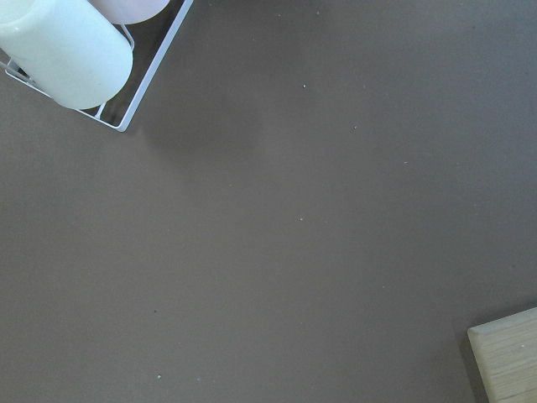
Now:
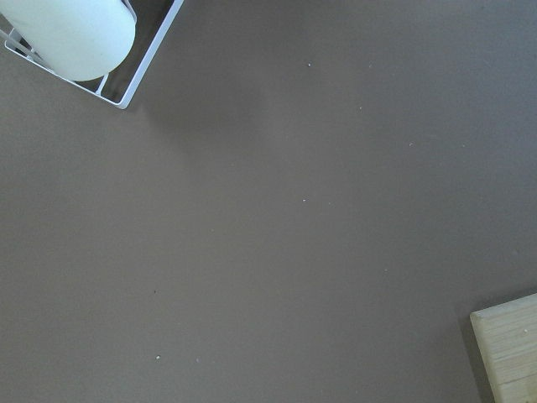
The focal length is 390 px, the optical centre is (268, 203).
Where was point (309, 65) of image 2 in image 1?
[304, 85]
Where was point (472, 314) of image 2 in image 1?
[470, 330]
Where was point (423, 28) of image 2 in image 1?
[415, 48]
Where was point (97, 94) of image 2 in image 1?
[96, 118]
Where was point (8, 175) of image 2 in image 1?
[10, 199]
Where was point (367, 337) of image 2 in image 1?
[365, 354]
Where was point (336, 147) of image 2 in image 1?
[332, 166]
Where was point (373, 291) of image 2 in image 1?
[371, 308]
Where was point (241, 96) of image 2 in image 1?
[237, 118]
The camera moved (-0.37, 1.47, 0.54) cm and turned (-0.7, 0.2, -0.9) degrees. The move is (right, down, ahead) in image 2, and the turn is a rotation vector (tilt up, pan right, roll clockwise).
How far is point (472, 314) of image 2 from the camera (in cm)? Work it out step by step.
Same point in image 1: (470, 330)
Lens distortion: small
With the camera's turn undone = (470, 330) rotated by (0.7, -0.2, 0.9) degrees = (466, 328)
Disparity in y = 328 - 314 = 14 px
Pixels from centre = 328 - 203 = 125 px
Depth = (focal length × move down - pixels from centre × move ahead) / disparity = (390 × 1.47 - 125 × 0.54) / 14 = (573.3 - 67.5) / 14 = 505.8 / 14 = 36.1 cm
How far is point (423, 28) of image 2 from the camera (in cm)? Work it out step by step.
Same point in image 1: (415, 48)
Lens distortion: small
With the camera's turn undone = (415, 48) rotated by (0.7, -0.2, 0.9) degrees = (417, 45)
Disparity in y = 45 - 28 = 17 px
Pixels from centre = 45 - 203 = -158 px
Depth = (focal length × move down - pixels from centre × move ahead) / disparity = (390 × 1.47 - (-158) × 0.54) / 17 = (573.3 - (-85.32)) / 17 = 658.62 / 17 = 38.7 cm
